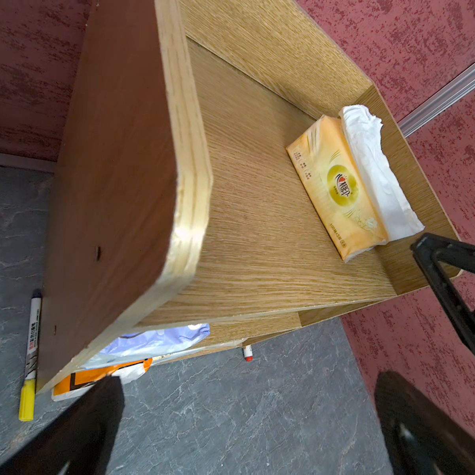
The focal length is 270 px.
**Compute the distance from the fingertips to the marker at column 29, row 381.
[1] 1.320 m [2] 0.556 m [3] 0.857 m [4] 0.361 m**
4

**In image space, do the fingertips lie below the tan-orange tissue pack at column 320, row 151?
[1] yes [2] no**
1

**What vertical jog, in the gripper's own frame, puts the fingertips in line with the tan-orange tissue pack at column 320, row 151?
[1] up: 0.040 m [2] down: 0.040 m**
1

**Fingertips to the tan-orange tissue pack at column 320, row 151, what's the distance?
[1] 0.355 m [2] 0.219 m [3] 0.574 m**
2

